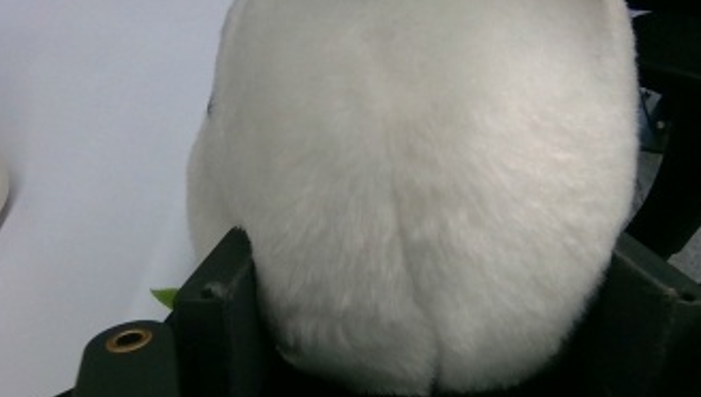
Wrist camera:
Query: Could you check which is nearer to the camera, point (507, 325) or point (101, 291)?
Result: point (507, 325)
Query: For my depth test, please say which of point (176, 118) and point (13, 284) is the farther object.
Result: point (176, 118)
Query: If you stretched a string from point (176, 118) straight to point (563, 131), how long would it be?
Result: 11.4 inches
Query: How far into the scene is point (343, 199), counting from the camera?
Result: 2.9 inches
